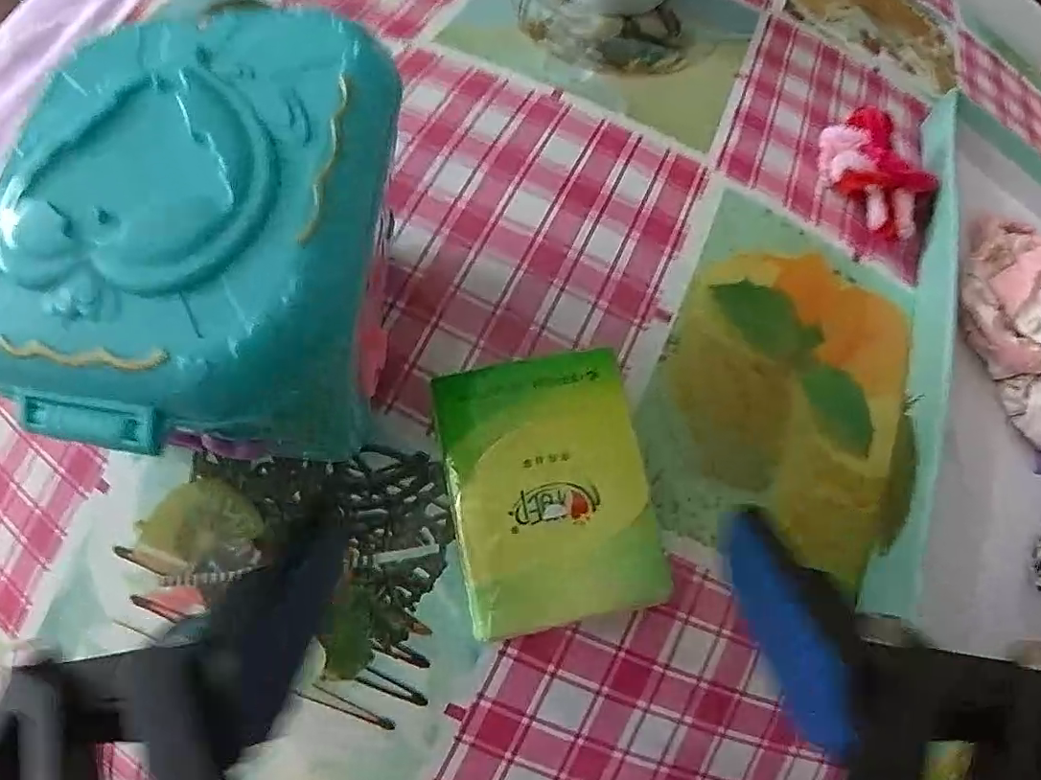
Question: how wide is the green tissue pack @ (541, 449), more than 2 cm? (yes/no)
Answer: Yes

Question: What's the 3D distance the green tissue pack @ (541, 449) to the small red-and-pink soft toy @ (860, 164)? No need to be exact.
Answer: Approximately 15 cm

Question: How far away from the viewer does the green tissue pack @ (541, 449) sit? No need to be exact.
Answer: Approximately 13 cm

